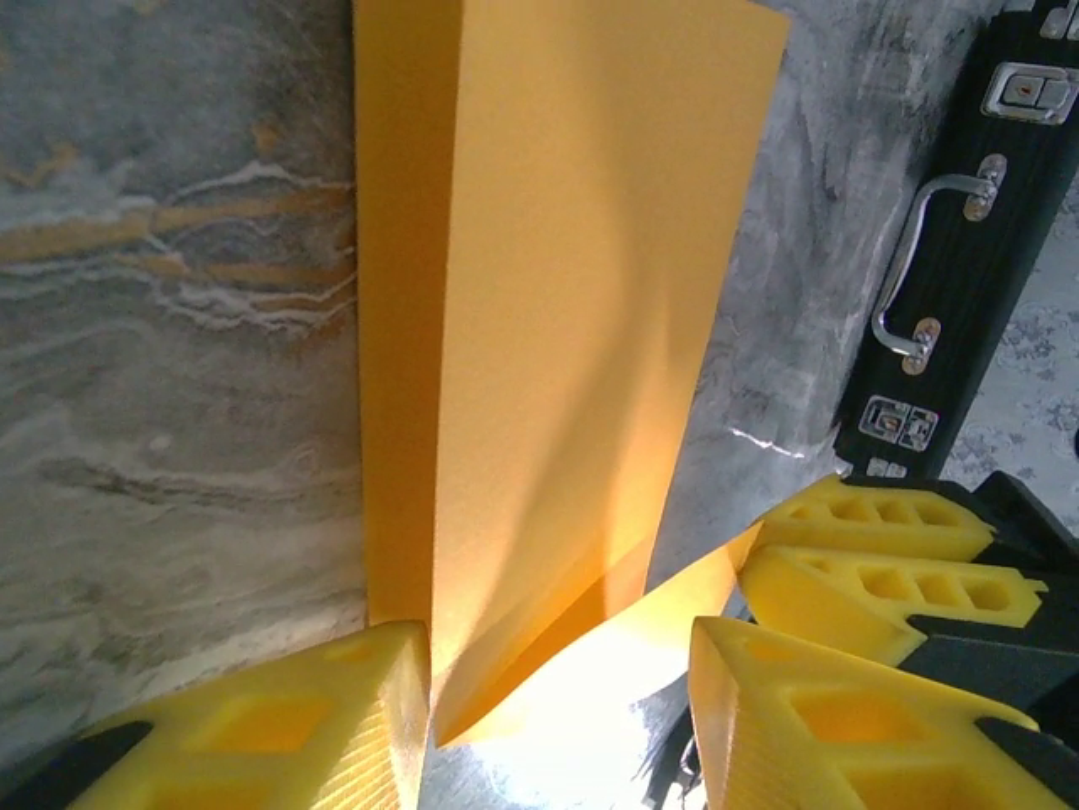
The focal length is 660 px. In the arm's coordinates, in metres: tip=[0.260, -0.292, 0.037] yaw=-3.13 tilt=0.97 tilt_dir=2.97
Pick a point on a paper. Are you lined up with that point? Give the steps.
Paper: pixel (560, 147)
Spot straight below the gripper: (484, 611)
Offset right in the picture ≈ 0.018 m
Offset up in the picture ≈ 0.064 m
Picture right, in the arm's axes = (cos(yaw), sin(yaw)) = (cos(-3.13), sin(-3.13)) = (-1.000, -0.012)
Picture up, in the arm's axes = (-sin(yaw), cos(yaw)) = (0.012, -1.000)
Move = offset right × picture right + offset up × picture up = 0.018 × (-1.000, -0.012) + 0.064 × (0.012, -1.000) = (-0.017, -0.064) m
Goal = tip + move = (0.260, -0.292) + (-0.017, -0.064) = (0.243, -0.356) m
Length of the move = √((-0.017)² + (-0.064)²) = 0.066 m
Lined up (within 0.02 m)? 0.066 ≥ 0.02, so no
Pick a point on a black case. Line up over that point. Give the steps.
Black case: pixel (904, 405)
Spot straight below the gripper: (484, 611)
Offset right in the picture ≈ 0.365 m
Offset up in the picture ≈ -0.157 m, ignoring height (the point only appears above the landing spot because of the viewpoint)
Picture right, in the arm's axes = (cos(yaw), sin(yaw)) = (cos(-3.13), sin(-3.13)) = (-1.000, -0.012)
Picture up, in the arm's axes = (-sin(yaw), cos(yaw)) = (0.012, -1.000)
Move = offset right × picture right + offset up × picture up = 0.365 × (-1.000, -0.012) + (-0.157) × (0.012, -1.000) = (-0.367, 0.153) m
Goal = tip + move = (0.260, -0.292) + (-0.367, 0.153) = (-0.107, -0.139) m
Length of the move = √((-0.367)² + 0.153²) = 0.398 m
Lined up to begin with (within 0.02 m)? 0.398 ≥ 0.02, so no
